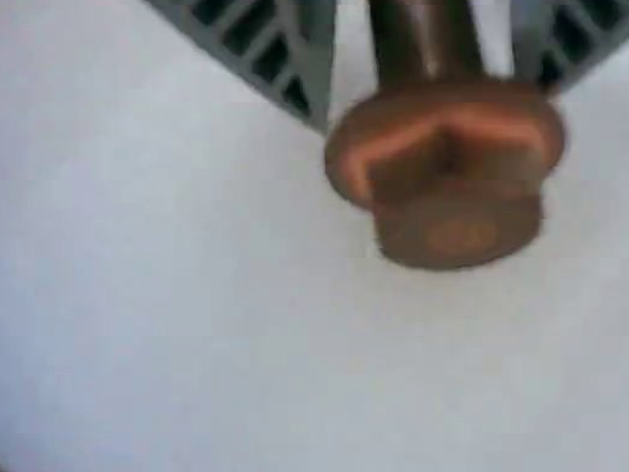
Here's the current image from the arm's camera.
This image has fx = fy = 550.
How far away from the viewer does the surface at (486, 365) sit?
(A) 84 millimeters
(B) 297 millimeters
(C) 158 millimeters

(C) 158 millimeters

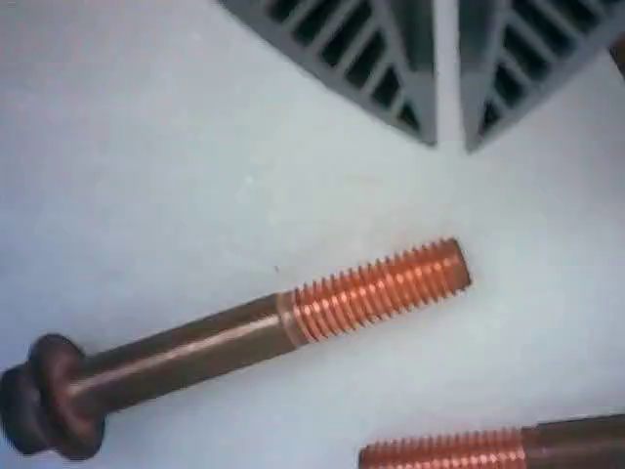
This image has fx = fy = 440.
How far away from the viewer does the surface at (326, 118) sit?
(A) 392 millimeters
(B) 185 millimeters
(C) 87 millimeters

(B) 185 millimeters

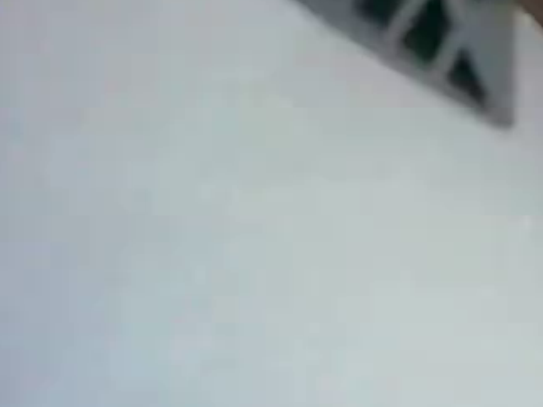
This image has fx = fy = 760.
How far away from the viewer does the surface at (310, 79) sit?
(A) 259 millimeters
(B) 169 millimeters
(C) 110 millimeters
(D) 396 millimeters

(B) 169 millimeters

